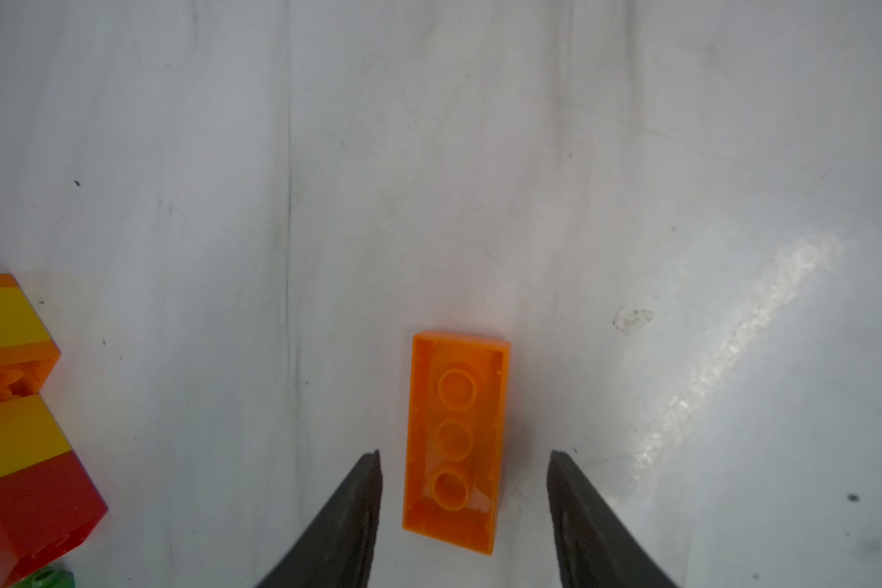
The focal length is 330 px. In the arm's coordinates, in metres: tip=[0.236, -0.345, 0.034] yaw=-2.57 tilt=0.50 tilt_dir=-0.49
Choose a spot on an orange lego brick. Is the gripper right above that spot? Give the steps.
Orange lego brick: at (458, 364)
Spot straight below the gripper: (475, 452)
Error right in the image ≈ -0.007 m
Error up in the image ≈ 0.027 m
Image right, in the arm's axes = (cos(yaw), sin(yaw)) = (cos(-2.57), sin(-2.57)) = (-0.841, -0.541)
Image up, in the arm's axes = (-sin(yaw), cos(yaw)) = (0.541, -0.841)
Move = error right · image right + error up · image up = -0.007 · (-0.841, -0.541) + 0.027 · (0.541, -0.841) = (0.020, -0.019) m
Target = tip + move = (0.236, -0.345) + (0.020, -0.019) = (0.256, -0.364) m
Length of the move = √(0.020² + (-0.019)²) = 0.028 m
Lined up (within 0.02 m)? 0.028 ≥ 0.02, so no
